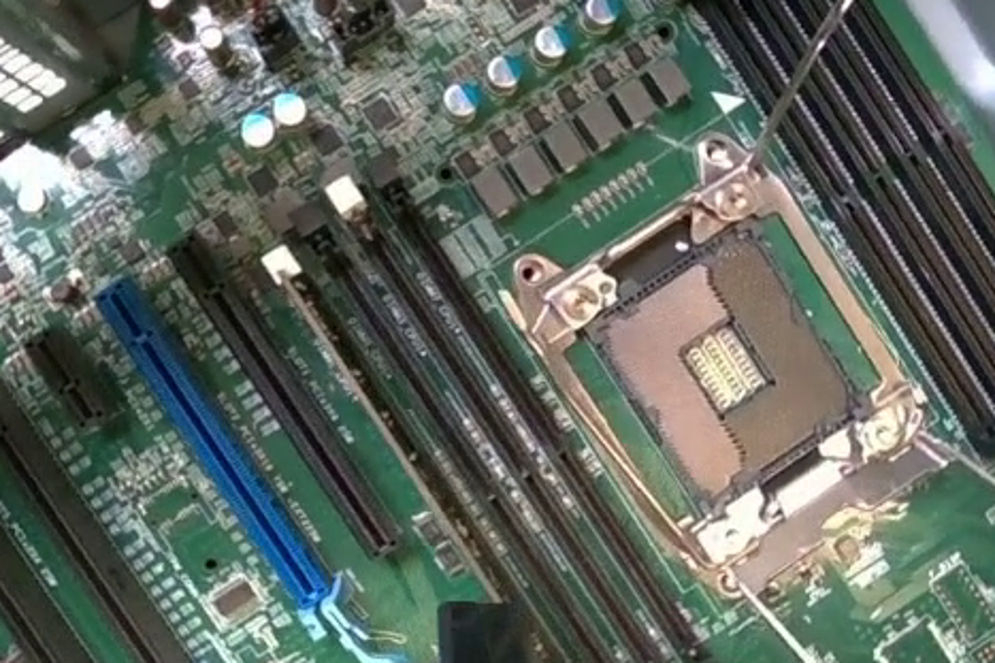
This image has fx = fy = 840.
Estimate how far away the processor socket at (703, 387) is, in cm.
21.6
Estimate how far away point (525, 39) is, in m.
0.21
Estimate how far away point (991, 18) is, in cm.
20.1
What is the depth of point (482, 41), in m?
0.21
